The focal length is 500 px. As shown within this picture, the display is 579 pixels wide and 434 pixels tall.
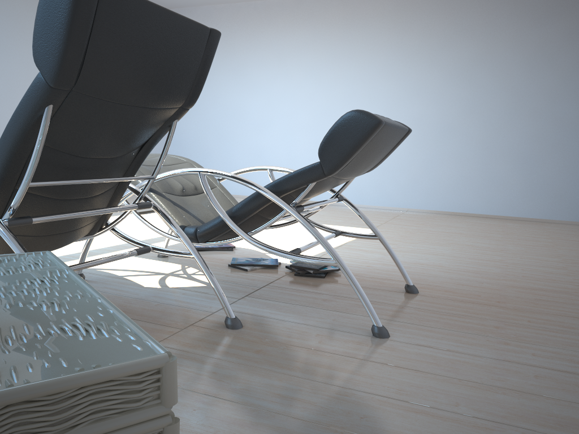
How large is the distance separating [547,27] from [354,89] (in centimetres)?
243

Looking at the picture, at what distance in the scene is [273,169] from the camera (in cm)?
308

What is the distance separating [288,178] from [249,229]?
1.52ft

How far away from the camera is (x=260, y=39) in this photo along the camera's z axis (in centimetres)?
745

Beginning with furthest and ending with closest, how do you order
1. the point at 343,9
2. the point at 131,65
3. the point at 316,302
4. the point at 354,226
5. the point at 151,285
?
the point at 343,9 > the point at 354,226 > the point at 151,285 > the point at 316,302 > the point at 131,65

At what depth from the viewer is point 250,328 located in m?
2.17

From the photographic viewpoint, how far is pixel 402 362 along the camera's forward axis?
6.15 ft

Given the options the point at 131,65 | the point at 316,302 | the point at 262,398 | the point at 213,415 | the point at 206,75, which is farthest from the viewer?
the point at 316,302

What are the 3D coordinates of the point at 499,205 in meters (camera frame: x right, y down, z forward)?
(2.68, -0.14, 6.39)

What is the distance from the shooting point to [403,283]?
301 cm

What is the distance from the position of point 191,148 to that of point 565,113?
17.5 feet

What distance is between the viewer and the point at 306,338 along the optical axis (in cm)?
208

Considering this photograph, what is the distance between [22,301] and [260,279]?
219cm

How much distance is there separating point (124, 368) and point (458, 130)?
6.49m

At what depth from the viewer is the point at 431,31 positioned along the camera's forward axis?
649 cm

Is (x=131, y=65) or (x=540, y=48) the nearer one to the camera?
(x=131, y=65)

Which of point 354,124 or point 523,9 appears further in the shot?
point 523,9

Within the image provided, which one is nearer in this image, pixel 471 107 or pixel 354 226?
pixel 354 226

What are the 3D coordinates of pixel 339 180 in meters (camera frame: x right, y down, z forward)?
(0.24, -0.18, 2.42)

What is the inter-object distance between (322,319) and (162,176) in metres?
1.05

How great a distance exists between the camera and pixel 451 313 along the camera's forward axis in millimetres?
2473

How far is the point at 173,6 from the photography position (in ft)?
25.8

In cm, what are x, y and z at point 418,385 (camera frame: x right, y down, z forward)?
(44, 57, 170)
